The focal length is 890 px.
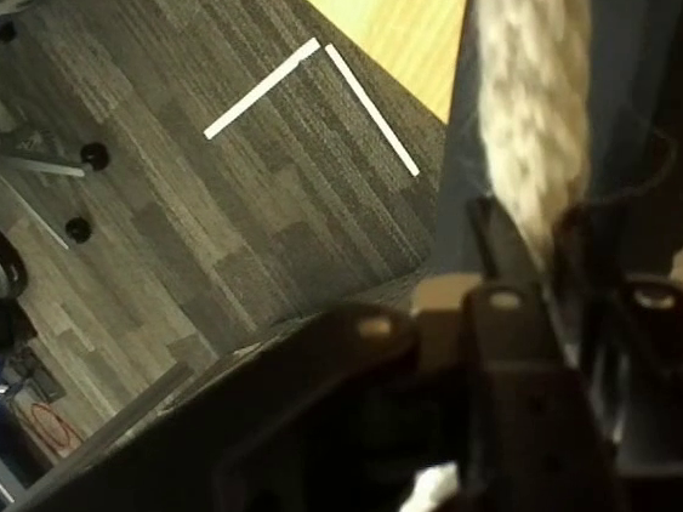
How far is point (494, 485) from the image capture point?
0.280ft

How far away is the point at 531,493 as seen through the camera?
8.1 centimetres

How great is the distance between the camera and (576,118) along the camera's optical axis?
0.473 ft

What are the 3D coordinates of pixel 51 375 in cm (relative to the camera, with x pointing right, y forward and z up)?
(-91.4, 287.7, -37.7)

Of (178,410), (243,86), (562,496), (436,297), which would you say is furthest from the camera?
(243,86)

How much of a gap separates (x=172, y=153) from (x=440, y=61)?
162.3 cm

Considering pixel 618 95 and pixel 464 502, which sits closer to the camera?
pixel 464 502

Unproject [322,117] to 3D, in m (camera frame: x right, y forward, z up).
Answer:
(-0.032, 1.510, 0.237)

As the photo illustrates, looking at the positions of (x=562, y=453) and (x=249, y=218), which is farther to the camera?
(x=249, y=218)

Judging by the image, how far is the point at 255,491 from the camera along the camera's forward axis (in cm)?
9.5

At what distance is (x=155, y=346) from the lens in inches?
91.23

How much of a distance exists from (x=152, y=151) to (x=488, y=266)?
1796mm

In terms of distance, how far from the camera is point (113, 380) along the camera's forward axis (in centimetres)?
258.8

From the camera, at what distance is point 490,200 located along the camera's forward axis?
0.525ft

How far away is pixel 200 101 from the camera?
169.4 cm

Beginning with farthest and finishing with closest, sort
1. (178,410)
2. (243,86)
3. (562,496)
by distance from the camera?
(243,86) → (178,410) → (562,496)

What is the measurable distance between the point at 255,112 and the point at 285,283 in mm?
379

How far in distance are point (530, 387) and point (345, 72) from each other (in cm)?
135.9

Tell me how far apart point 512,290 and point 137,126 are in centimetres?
181.3

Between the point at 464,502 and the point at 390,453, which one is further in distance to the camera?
the point at 390,453

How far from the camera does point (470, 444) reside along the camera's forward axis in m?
0.114

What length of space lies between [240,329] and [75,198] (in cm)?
55.2

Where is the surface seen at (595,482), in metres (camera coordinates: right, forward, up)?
(0.024, 0.083, -0.021)
